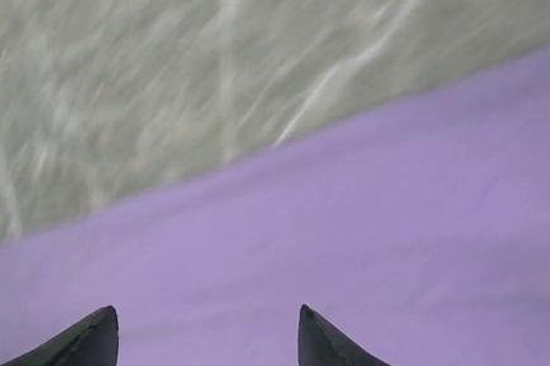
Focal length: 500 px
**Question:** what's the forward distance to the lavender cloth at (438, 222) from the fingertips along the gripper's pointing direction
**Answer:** Estimated 11.1 cm.

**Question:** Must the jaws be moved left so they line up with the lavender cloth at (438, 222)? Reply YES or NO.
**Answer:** NO

